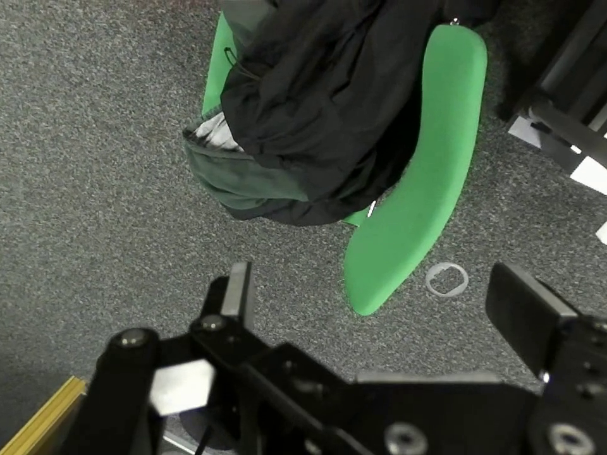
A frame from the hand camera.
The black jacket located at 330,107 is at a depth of 0.78 metres.
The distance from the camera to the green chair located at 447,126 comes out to 0.61 metres.
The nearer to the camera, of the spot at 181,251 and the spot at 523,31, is the spot at 523,31.
